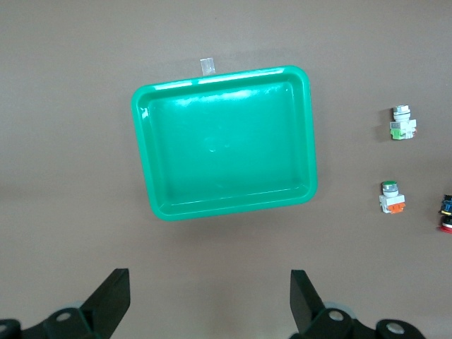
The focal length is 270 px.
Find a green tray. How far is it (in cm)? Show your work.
Position in the image: (227, 147)
Opposite edges: (141, 154), (313, 132)
Size in the image = √((313 − 141)² + (154 − 132)²) = 173 px
Actual size ≈ 33.1 cm
Depth = focal length × actual size ÷ size in the image = 270 × 33.1 ÷ 173 = 51.7 cm
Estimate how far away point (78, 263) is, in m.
0.60
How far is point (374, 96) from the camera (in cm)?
53.6
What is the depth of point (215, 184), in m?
0.57
